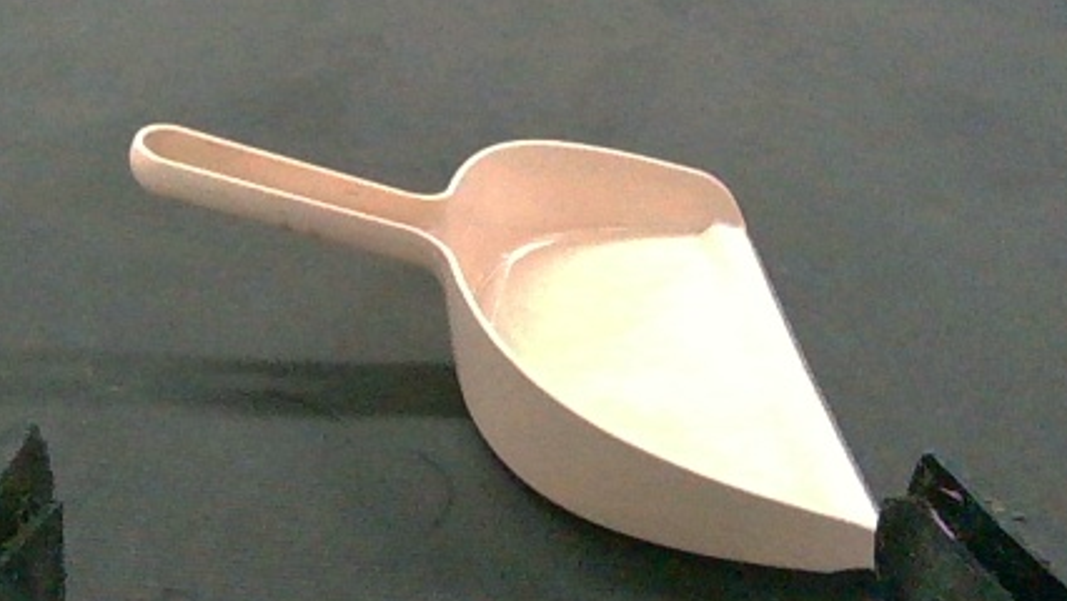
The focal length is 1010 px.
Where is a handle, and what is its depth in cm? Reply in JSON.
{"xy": [214, 174], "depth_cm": 37.3}
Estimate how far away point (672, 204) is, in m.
0.533
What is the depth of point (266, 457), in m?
0.388
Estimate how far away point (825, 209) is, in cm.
56.6
